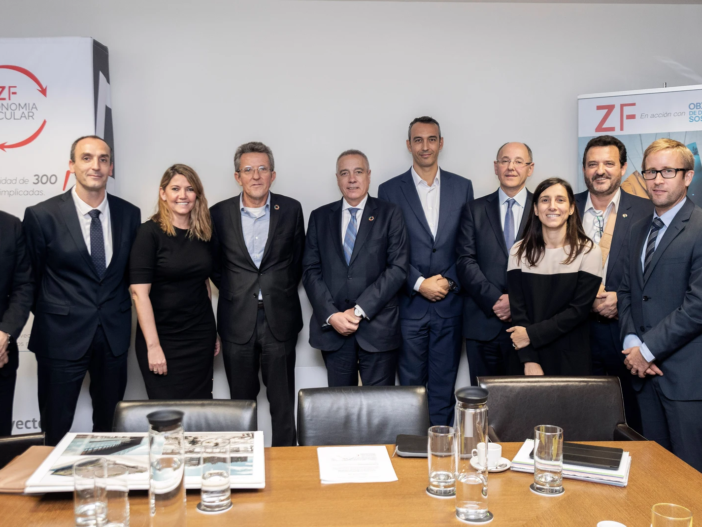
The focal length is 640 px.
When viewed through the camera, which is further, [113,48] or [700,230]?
[113,48]

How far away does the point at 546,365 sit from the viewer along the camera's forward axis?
3520 mm

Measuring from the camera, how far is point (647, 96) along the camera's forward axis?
14.7 feet

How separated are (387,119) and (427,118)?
511mm

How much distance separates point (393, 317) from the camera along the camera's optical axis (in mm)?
4123

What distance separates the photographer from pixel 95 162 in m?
3.62

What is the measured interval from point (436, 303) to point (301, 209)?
1.11 meters

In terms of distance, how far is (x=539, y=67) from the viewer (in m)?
4.94

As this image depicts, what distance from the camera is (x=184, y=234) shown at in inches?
150

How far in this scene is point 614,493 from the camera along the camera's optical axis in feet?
5.89

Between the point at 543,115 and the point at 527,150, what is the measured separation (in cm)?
91

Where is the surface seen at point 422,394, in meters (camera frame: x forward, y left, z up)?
(2.53, -0.28, -0.52)

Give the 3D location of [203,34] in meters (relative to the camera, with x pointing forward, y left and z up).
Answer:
(4.64, 1.09, 1.69)

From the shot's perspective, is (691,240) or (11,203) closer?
(691,240)

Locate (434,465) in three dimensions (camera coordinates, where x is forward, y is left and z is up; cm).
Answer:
(182, -23, -57)

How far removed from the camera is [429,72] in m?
4.87

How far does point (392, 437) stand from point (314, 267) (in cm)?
190

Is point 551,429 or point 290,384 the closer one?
point 551,429

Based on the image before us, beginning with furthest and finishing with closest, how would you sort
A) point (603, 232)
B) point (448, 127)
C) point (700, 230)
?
point (448, 127), point (603, 232), point (700, 230)

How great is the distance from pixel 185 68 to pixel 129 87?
435mm

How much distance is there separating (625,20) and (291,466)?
4491mm

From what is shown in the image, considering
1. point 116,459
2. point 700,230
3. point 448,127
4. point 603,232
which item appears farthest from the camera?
point 448,127

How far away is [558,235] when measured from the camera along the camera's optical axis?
3479 mm
